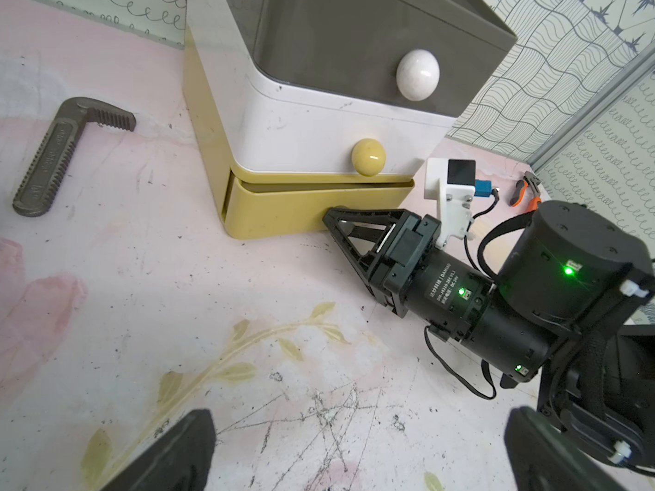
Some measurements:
In the wrist view, how should the gripper be shifted to sit in line with the white knob at (418, 74)?
right 3.8 cm and up 9.2 cm
